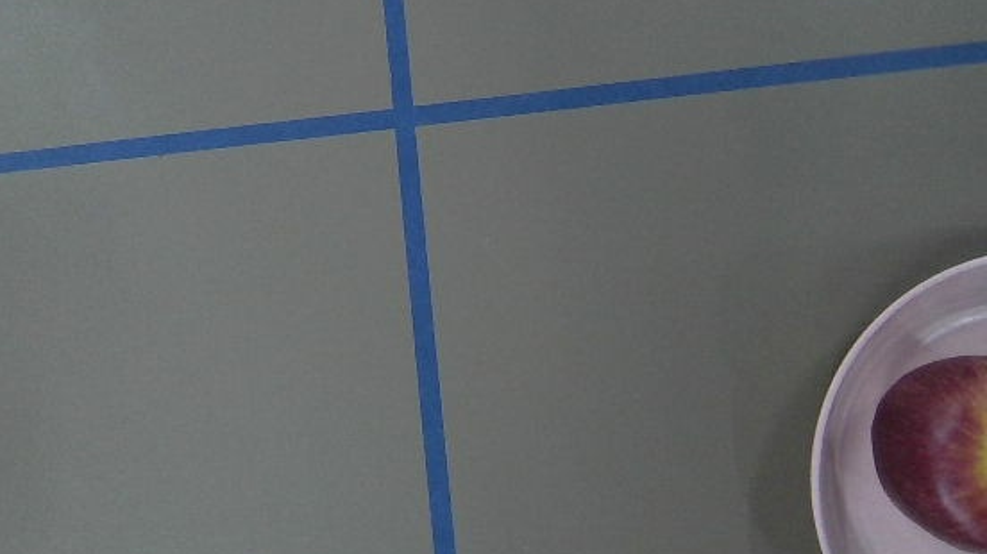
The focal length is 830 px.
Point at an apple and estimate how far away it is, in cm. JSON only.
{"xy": [941, 447], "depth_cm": 30.7}
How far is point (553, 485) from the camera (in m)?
0.383
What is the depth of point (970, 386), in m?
0.309
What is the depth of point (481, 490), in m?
0.386
